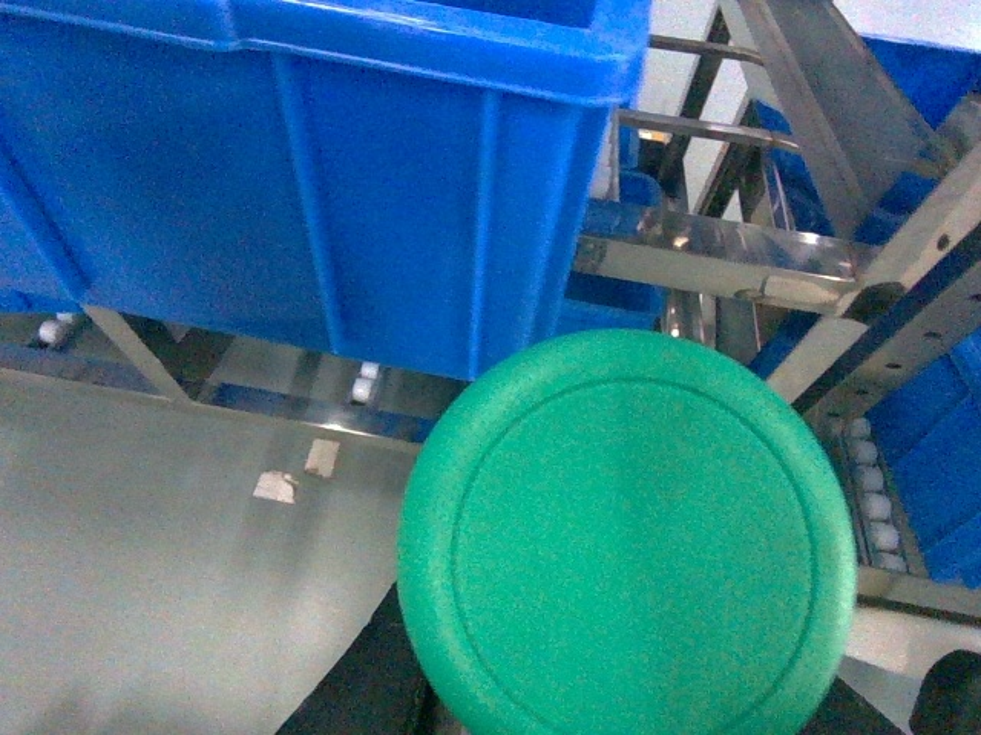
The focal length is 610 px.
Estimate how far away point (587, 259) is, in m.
0.421
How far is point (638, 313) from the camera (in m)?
0.756
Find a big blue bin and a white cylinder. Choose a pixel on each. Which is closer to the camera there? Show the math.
Big blue bin: pixel (200, 146), depth ≈ 21.7 cm
White cylinder: pixel (883, 535), depth ≈ 68.6 cm
Comparison: 21.7 < 68.6
Answer: big blue bin
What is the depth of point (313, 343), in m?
0.301
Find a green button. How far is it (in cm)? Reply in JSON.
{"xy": [629, 552], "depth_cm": 6.6}
